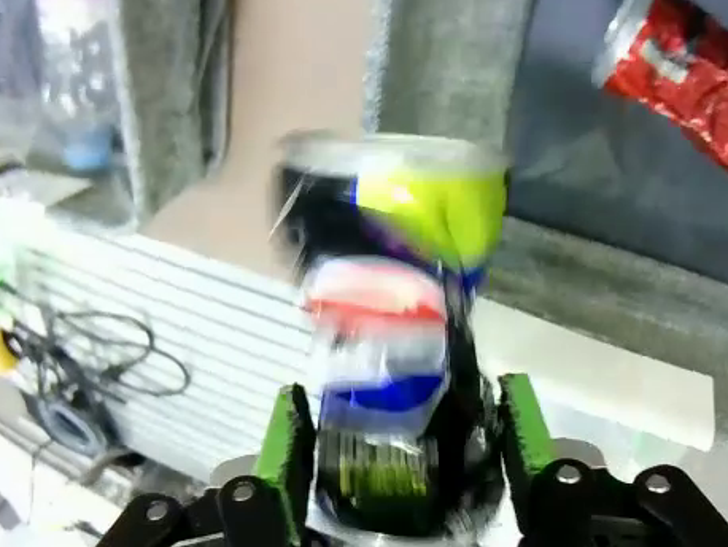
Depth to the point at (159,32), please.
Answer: About 0.233 m
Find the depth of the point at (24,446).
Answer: About 0.889 m
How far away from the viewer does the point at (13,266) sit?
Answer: About 0.696 m
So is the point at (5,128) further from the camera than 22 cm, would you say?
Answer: Yes
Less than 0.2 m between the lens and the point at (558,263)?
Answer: No
